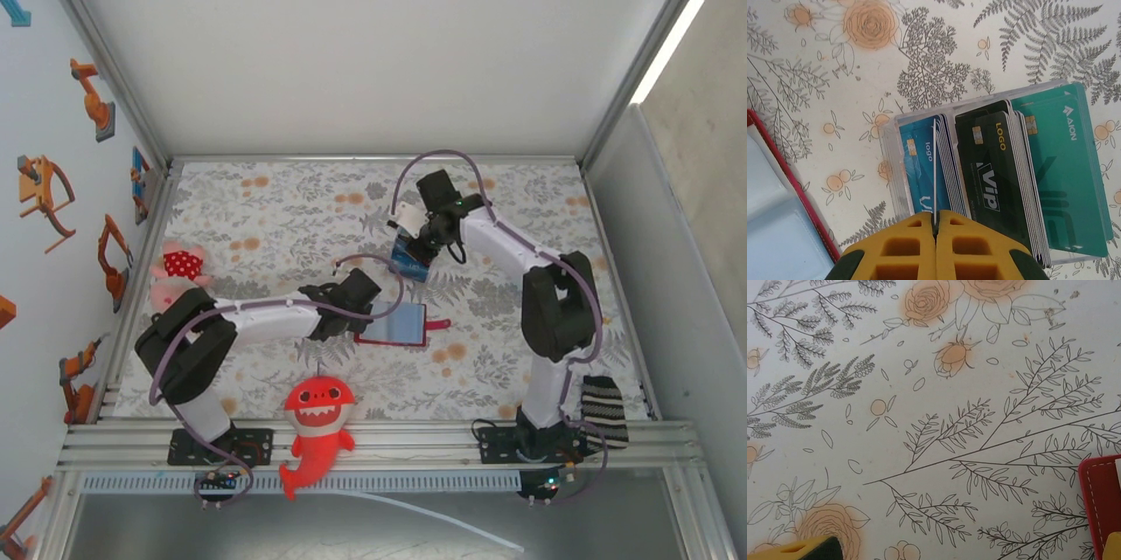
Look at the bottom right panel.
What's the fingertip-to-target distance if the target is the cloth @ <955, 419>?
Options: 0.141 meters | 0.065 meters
0.065 meters
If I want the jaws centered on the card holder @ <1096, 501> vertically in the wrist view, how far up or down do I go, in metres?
0.004 meters up.
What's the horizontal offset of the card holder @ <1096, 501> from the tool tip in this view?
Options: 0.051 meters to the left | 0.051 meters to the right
0.051 meters to the right
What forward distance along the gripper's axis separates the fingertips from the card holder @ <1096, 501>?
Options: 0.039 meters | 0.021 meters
0.021 meters
